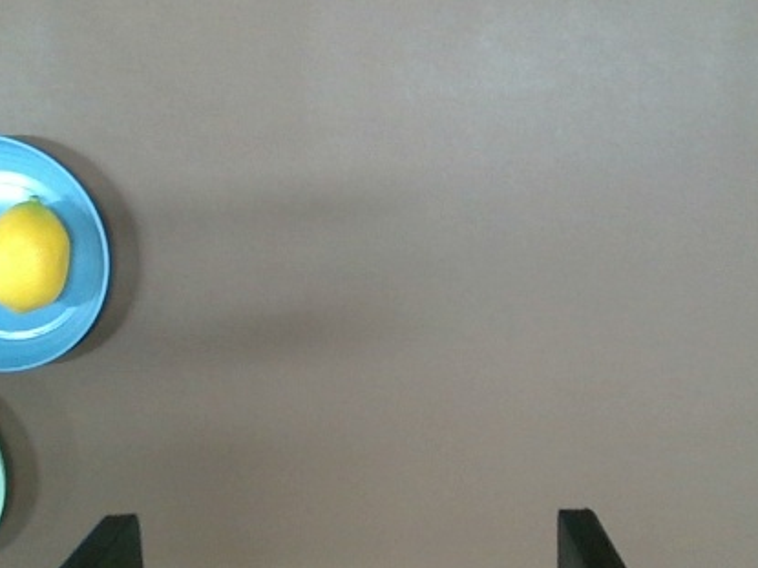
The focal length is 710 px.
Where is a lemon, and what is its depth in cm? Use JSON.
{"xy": [26, 243], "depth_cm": 53.6}
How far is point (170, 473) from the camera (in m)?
0.639
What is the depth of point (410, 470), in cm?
63.0
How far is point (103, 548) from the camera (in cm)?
13.0
